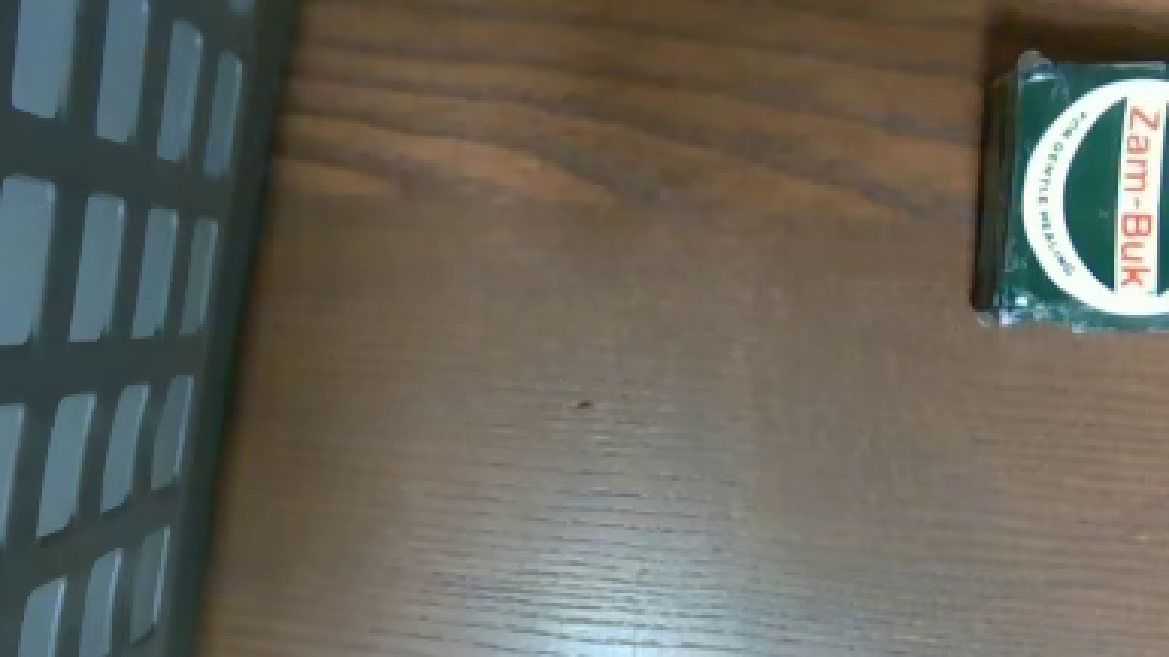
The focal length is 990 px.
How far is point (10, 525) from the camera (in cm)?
17.4
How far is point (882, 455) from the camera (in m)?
0.267
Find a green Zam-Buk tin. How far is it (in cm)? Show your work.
Position in the image: (1128, 183)
Endpoints: (1121, 327), (1133, 64)
Size in the image = sqrt((1133 - 1121)^2 + (327 - 64)^2) = 263 px
Actual size: about 6.2 cm
Depth = focal length * actual size / size in the image = 990 * 6.2 / 263 = 23.3 cm
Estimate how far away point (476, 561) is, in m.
0.277
